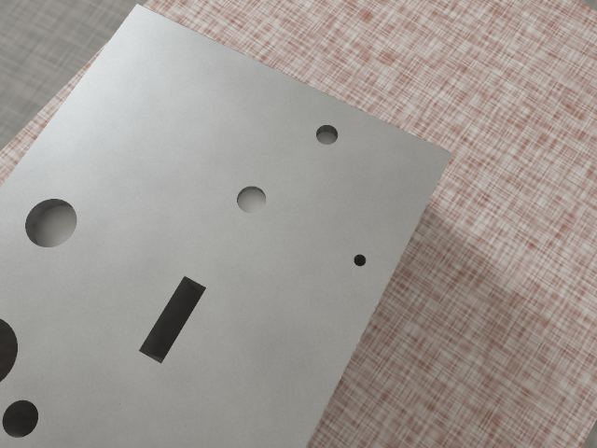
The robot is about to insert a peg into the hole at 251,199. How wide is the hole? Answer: 0.012 metres
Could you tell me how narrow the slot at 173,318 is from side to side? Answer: 0.010 metres
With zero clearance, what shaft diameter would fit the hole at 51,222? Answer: 0.021 metres
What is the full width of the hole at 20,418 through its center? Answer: 0.013 metres
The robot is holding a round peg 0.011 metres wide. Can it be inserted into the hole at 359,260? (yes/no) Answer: no
